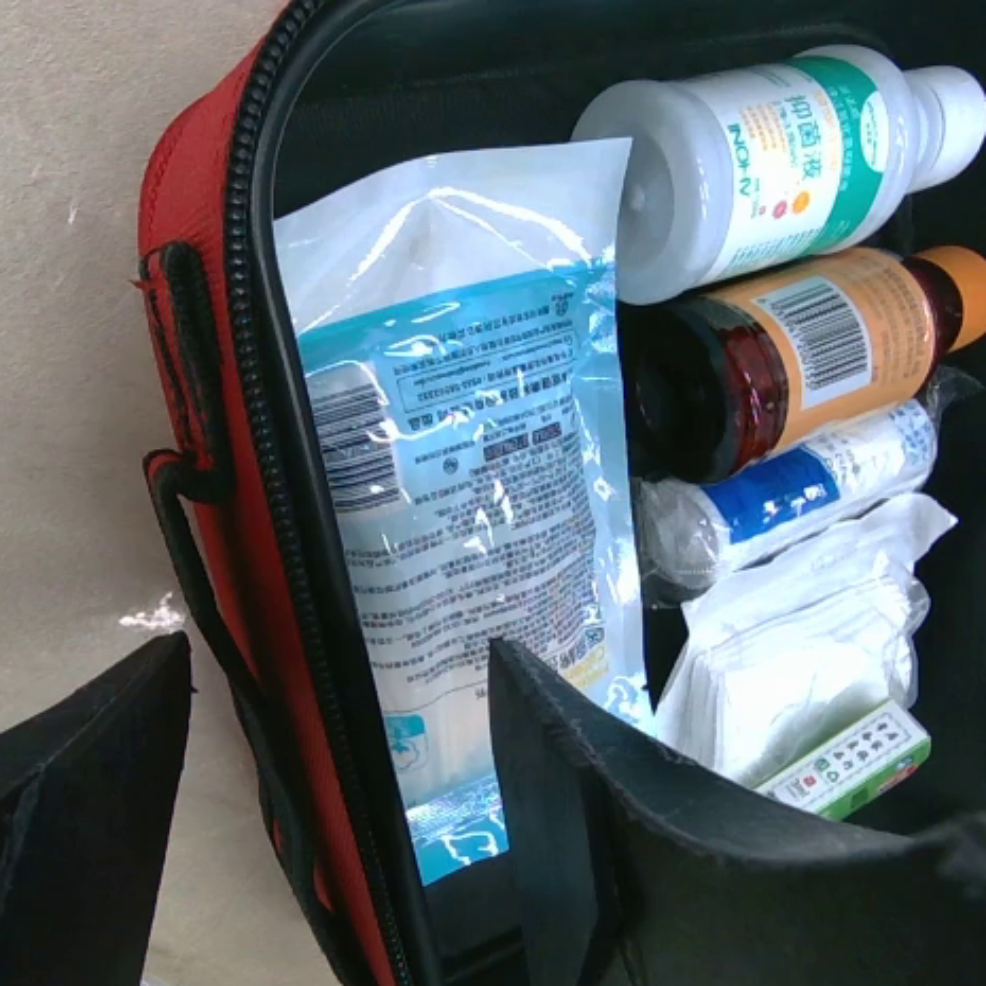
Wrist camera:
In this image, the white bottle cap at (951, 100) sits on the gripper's right.
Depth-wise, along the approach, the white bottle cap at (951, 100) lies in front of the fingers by 11.8 cm.
